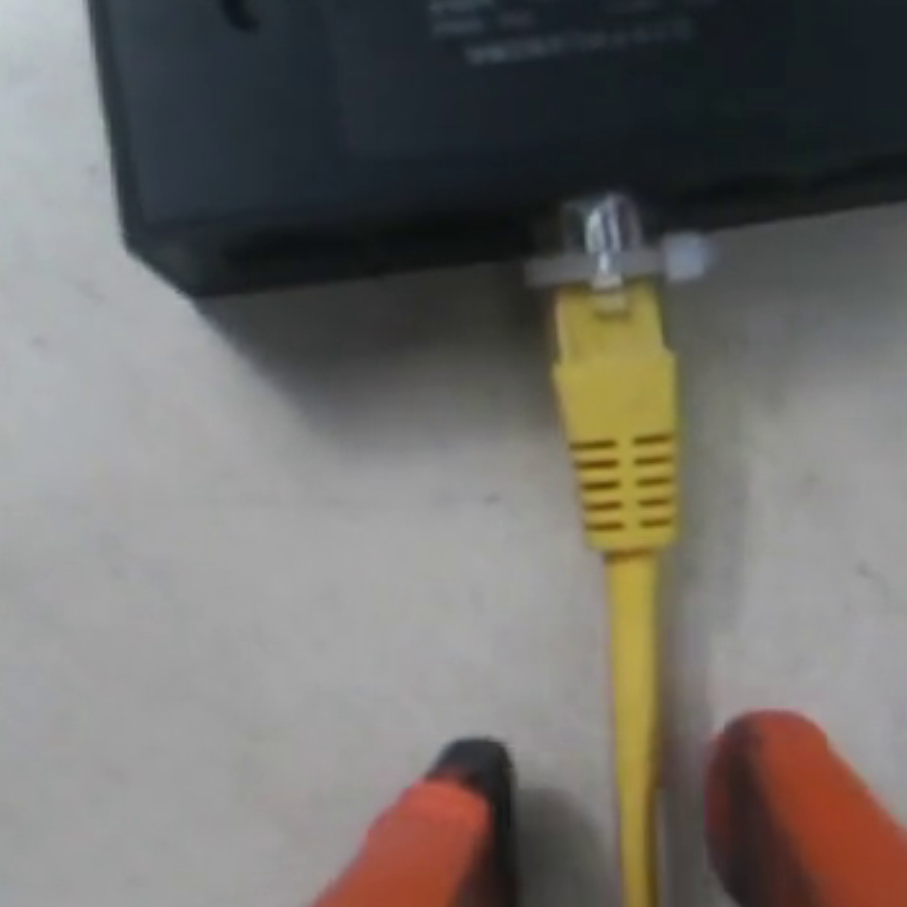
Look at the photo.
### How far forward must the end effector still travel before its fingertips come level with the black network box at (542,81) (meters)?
0.013 metres.

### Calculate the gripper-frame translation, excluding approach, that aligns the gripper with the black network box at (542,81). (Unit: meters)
Left by 0.008 metres; up by 0.068 metres.

